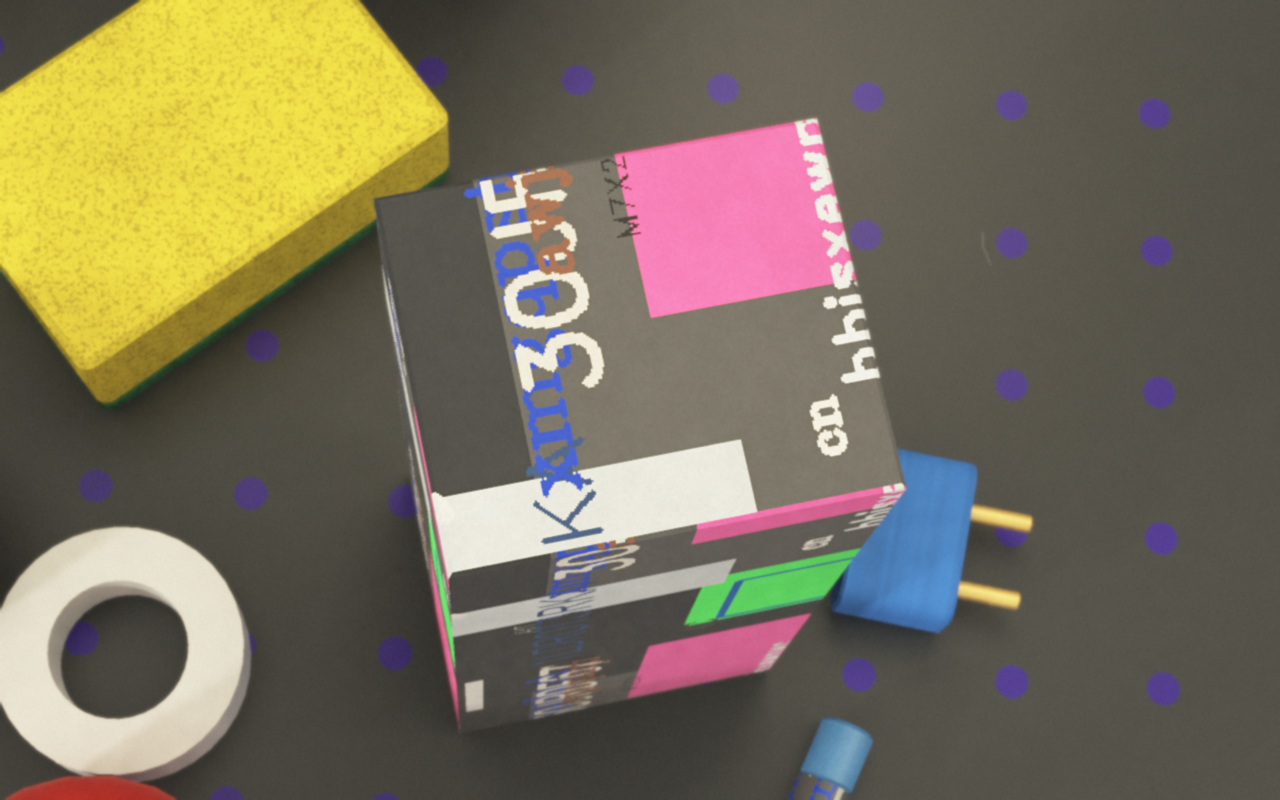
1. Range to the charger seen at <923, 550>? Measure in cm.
58.5 centimeters.
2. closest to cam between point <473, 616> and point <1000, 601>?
Point <473, 616>.
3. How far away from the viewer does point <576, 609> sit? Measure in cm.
44.9 centimeters.
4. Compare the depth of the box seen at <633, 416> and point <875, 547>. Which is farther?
Point <875, 547>.
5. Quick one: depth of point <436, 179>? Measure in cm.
61.8 centimeters.
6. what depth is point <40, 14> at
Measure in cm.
62.9 centimeters.
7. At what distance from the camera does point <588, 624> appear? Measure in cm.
46.9 centimeters.
